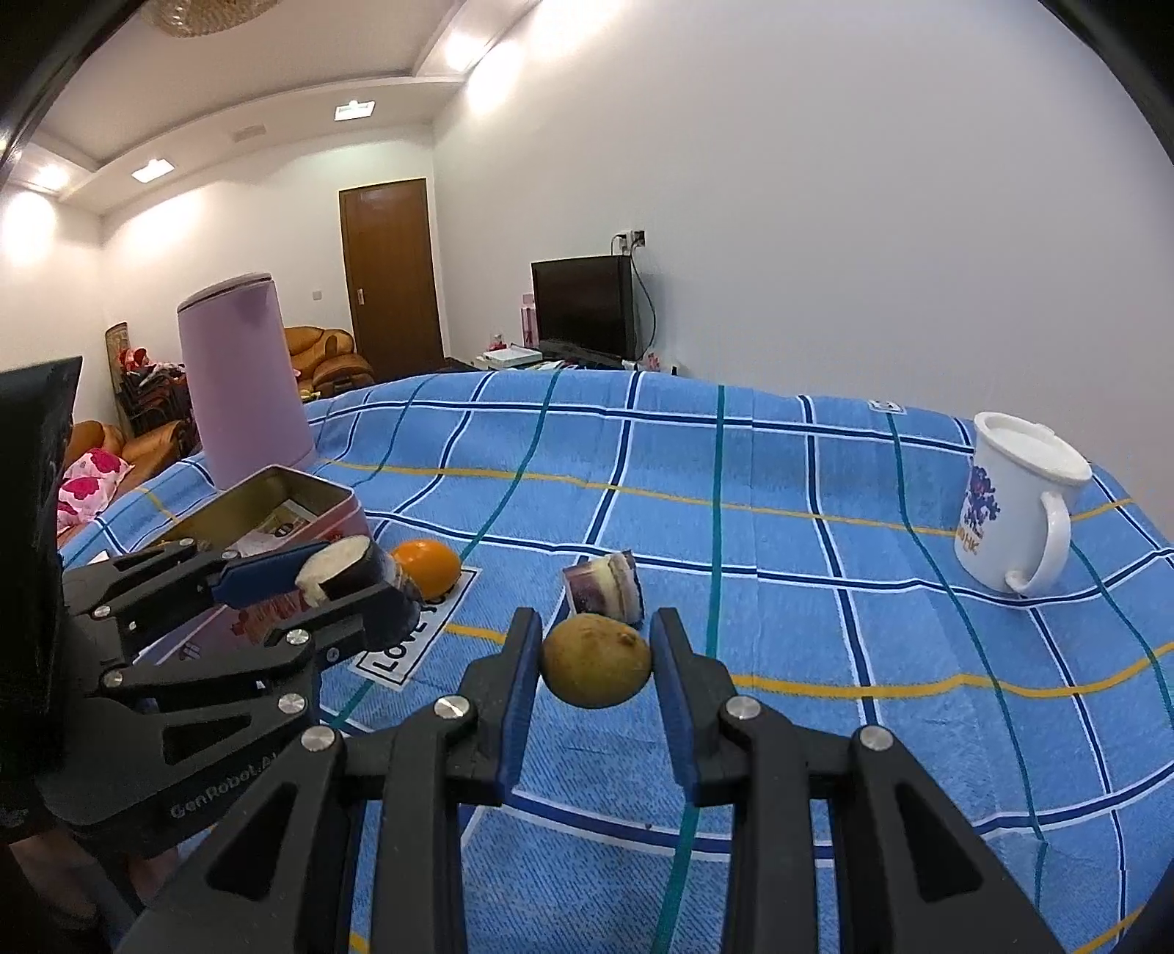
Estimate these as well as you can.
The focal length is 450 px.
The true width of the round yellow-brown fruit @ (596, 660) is 0.03 meters.
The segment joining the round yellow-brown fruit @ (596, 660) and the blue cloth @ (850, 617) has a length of 0.17 meters.
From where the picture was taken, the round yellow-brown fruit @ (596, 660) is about 0.11 meters away.
